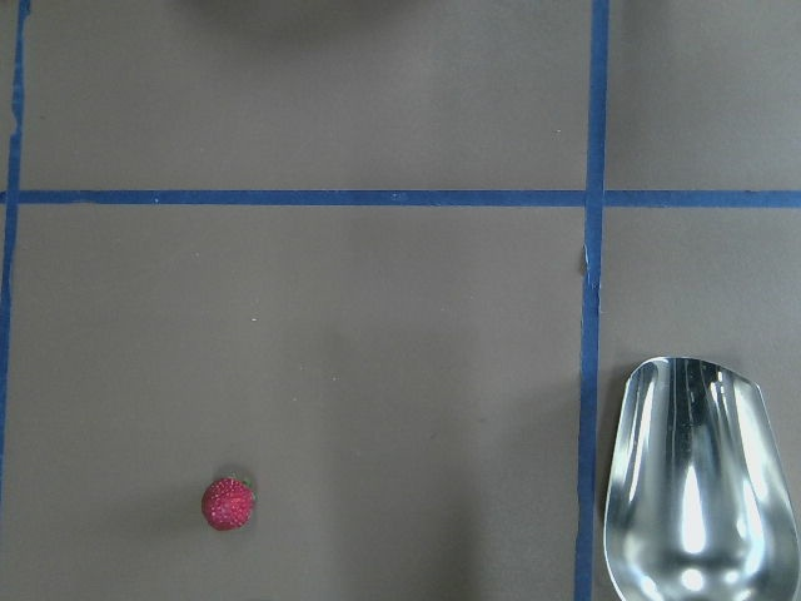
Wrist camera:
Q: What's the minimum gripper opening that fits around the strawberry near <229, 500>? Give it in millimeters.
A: 31 mm
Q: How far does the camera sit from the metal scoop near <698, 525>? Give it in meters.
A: 0.319 m
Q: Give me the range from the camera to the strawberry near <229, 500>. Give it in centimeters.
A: 35.6 cm
